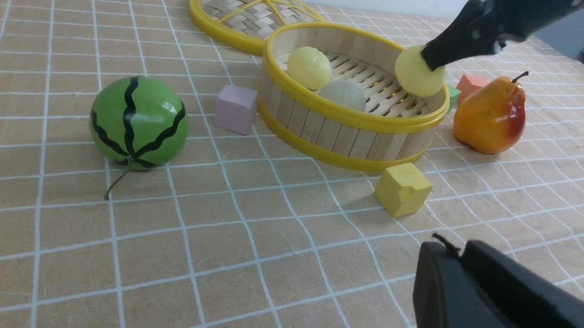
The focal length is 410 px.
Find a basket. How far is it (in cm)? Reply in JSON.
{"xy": [376, 139], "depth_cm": 40.8}
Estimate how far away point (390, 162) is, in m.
0.44
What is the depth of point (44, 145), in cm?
35.4
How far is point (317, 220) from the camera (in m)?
0.36
